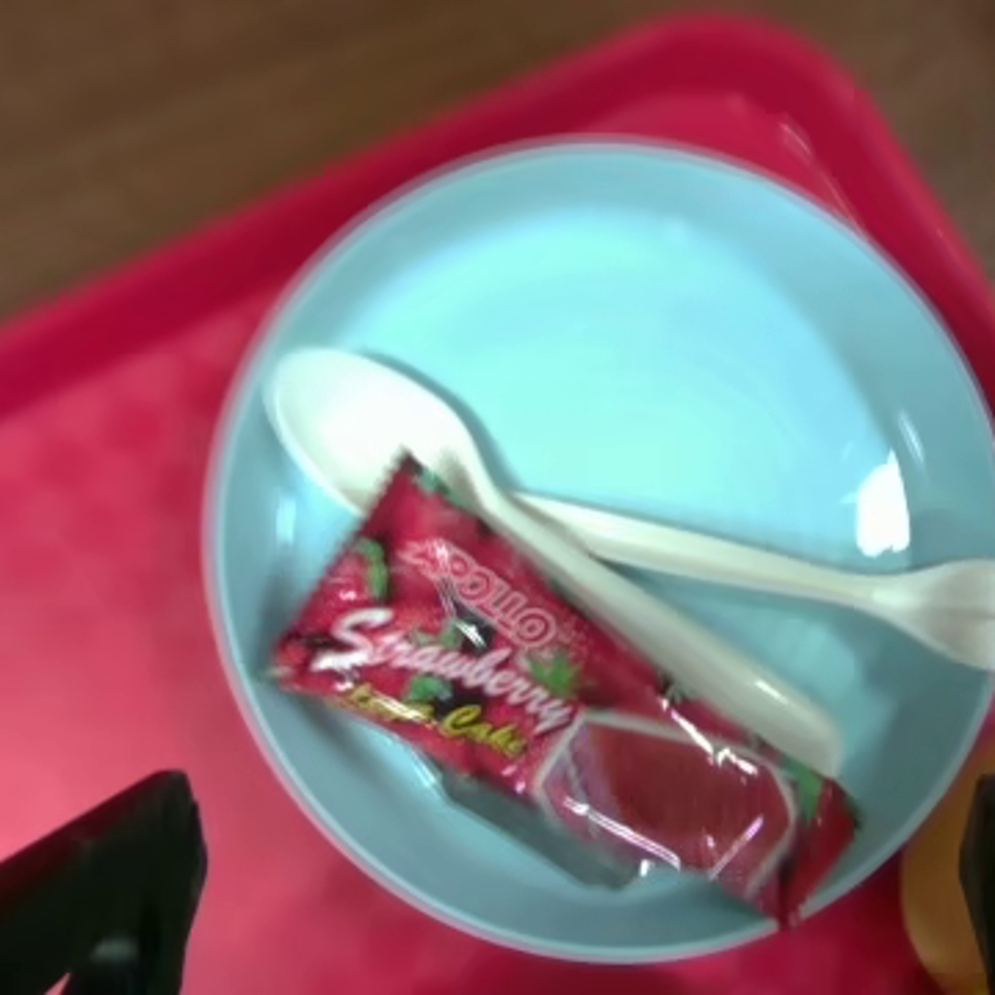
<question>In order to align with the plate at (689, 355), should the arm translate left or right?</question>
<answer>Right!</answer>
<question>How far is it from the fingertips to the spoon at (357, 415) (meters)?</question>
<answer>It measures 0.132 meters.</answer>
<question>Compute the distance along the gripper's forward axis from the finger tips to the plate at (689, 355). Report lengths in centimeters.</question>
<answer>Still 15.2 centimeters.</answer>
